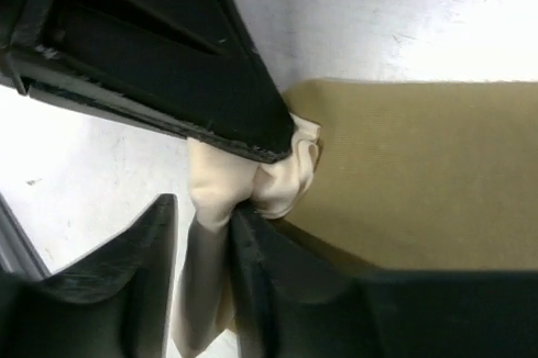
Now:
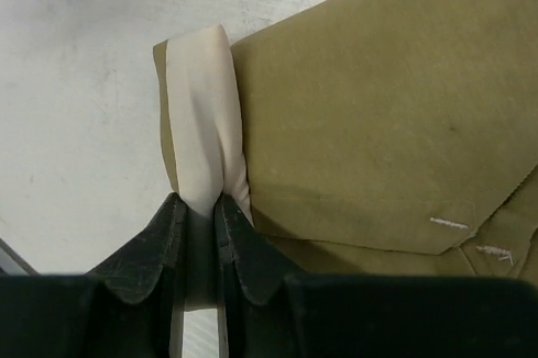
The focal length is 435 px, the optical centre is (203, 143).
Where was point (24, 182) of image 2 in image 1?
[65, 225]
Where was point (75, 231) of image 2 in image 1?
hidden
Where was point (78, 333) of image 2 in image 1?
on the gripper
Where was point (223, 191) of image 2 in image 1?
moved
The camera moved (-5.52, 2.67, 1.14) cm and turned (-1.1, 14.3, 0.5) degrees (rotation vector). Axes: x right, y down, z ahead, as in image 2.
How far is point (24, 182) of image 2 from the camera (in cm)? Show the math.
Match in image 1: (65, 225)
Lens distortion: small
Without the rotation = (65, 225) rotated by (1.1, -14.3, -0.5) degrees = (-66, 228)
Shift in x = -66 - 24 = -90 px
Pixels from centre = -66 - 203 = -269 px
Depth = (focal length * move right - pixels from centre * move ahead) / shift = (435 * (-5.52) - (-269) * 1.14) / (-90) = (-2401.2 - (-306.66)) / (-90) = -2094.54 / (-90) = 23.3 cm
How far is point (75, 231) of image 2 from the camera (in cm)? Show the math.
Match in image 1: hidden, so can't triangulate
Depth by eye ~ 20.4 cm
